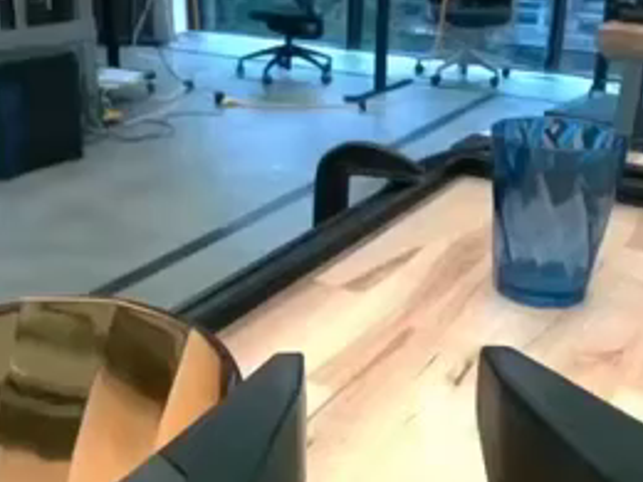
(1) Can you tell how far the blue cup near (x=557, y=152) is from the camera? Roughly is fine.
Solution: ~50 centimeters
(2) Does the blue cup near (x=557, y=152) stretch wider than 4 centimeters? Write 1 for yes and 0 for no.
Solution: 1
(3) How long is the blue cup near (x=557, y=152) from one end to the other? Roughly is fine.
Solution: ~12 centimeters
